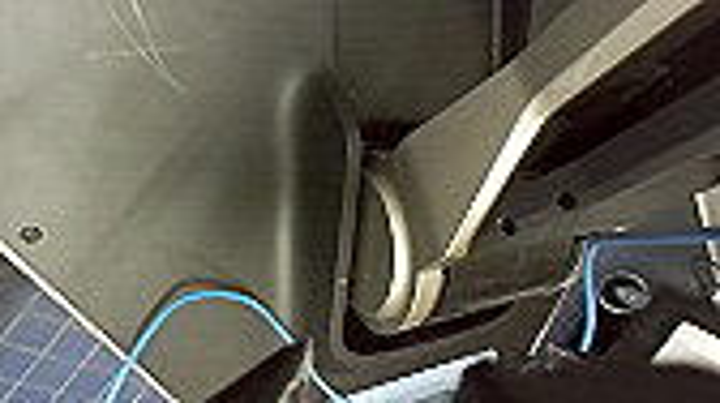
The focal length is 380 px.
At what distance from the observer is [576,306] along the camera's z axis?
3.878ft

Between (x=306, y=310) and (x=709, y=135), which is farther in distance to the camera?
(x=306, y=310)

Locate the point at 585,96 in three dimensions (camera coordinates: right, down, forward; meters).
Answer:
(0.097, -0.048, 0.160)

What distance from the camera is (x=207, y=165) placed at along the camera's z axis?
0.788 feet

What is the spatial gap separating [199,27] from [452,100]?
0.22 m

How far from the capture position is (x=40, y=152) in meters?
0.20

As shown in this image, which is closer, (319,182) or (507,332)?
(319,182)

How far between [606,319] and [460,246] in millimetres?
1257

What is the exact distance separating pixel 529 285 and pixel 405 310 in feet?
0.32

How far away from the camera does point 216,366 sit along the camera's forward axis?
0.892 ft

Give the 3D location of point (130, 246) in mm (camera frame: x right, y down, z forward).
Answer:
(-134, 21, 229)

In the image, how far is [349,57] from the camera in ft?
0.97

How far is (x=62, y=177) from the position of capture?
20.7 cm

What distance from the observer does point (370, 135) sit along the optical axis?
314mm

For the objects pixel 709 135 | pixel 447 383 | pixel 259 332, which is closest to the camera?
pixel 709 135

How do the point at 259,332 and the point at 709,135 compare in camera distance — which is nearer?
the point at 709,135

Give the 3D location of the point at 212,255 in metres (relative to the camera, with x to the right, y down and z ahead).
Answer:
(-0.094, 0.028, 0.253)

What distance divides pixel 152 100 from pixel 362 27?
0.539ft

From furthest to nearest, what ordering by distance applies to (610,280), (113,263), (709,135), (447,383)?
(610,280) → (447,383) → (113,263) → (709,135)

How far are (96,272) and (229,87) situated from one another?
5.29 inches

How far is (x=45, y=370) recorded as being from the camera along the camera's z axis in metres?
0.54

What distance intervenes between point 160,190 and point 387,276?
14.7 centimetres

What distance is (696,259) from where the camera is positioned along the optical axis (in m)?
1.27
